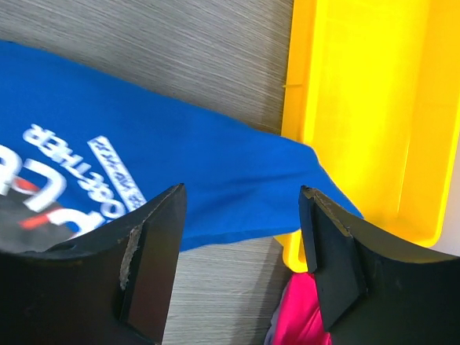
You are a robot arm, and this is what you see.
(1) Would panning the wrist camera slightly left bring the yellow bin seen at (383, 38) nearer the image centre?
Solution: no
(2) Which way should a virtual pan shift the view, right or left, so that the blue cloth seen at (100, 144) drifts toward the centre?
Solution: left
